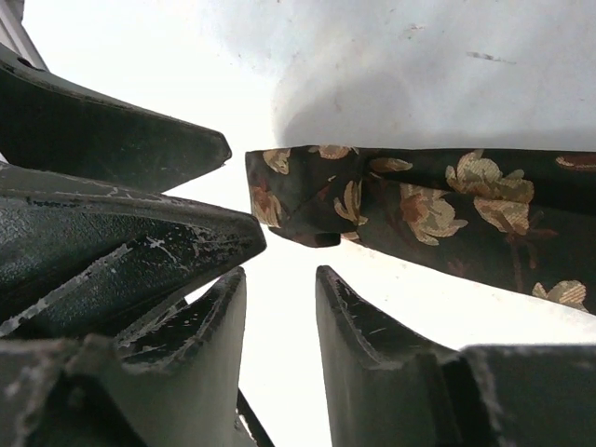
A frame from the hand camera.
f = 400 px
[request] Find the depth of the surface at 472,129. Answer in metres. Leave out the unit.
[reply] 0.157
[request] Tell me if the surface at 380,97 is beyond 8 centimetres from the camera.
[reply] Yes.
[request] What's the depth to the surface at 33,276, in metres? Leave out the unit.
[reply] 0.098
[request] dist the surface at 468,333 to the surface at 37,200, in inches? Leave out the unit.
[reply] 6.7
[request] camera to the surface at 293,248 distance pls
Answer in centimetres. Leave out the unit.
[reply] 23.1
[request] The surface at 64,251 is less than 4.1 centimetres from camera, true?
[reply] No.
